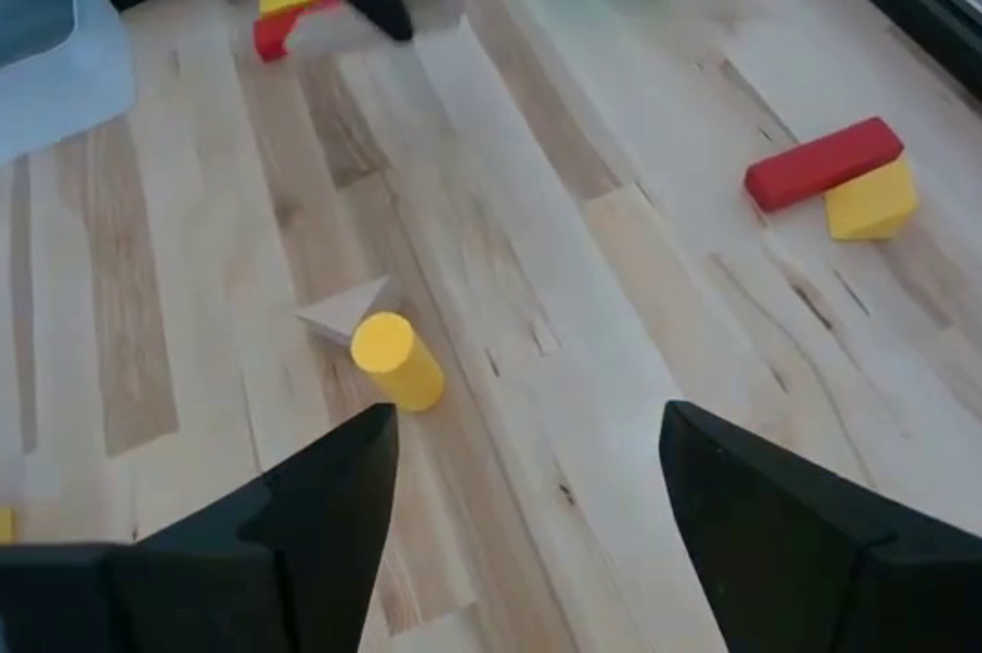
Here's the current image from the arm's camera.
Tool tip moves 40 cm along its heading. Still short of the pale wedge located at (345,312) afterwards? No.
Relative to the hand, does the pale wedge located at (345,312) fall on the left or right? Left.
How far should the hand move laterally to line up with the yellow cylinder located at (398,358)? Left 4.5 cm.
i need the depth for the yellow cylinder located at (398,358) Approximately 26.7 cm.
